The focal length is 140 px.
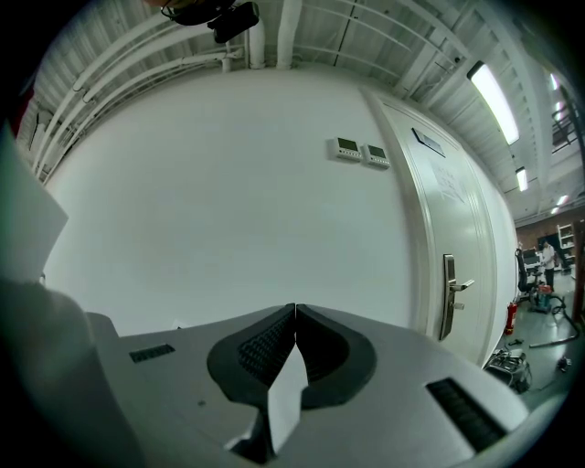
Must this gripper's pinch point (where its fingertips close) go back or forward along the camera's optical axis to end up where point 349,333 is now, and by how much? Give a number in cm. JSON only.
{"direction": "back", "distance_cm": 4.8}

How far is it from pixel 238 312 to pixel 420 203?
1.993ft

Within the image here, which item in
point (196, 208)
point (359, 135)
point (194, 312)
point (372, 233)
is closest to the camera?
point (194, 312)

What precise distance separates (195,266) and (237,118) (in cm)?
49.1

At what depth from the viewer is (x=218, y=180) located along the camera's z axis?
0.32m

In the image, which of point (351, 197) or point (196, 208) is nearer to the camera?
point (196, 208)

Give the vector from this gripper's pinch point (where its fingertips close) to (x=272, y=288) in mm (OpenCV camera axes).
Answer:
(-40, 60, 173)

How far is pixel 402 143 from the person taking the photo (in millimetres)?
443

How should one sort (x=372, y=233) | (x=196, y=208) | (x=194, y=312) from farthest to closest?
(x=372, y=233) → (x=196, y=208) → (x=194, y=312)

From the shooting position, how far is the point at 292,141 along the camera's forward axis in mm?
376

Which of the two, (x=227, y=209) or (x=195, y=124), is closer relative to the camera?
(x=227, y=209)

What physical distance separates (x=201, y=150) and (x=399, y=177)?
66.7 centimetres

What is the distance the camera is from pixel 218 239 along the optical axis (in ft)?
0.94

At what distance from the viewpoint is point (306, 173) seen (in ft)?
1.16

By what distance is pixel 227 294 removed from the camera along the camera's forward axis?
0.26 m

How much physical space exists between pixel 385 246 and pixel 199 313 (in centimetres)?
48.5

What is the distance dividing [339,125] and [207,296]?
2.215 feet

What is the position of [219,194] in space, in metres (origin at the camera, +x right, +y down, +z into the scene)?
(-0.185, -0.100, 0.309)

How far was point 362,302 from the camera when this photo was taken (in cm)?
29.7

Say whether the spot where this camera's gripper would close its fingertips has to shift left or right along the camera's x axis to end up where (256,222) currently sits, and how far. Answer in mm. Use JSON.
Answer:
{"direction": "left", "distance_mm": 80}

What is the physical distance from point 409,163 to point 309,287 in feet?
1.89

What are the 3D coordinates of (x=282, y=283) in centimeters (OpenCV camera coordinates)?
(-2.5, 10.4, 28.4)

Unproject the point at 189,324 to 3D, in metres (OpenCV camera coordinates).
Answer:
(-0.236, 0.202, 0.233)

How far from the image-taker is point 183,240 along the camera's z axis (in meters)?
0.27

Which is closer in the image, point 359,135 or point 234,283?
point 234,283

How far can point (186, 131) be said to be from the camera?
34.6cm

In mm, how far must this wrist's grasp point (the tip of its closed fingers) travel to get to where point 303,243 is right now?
208
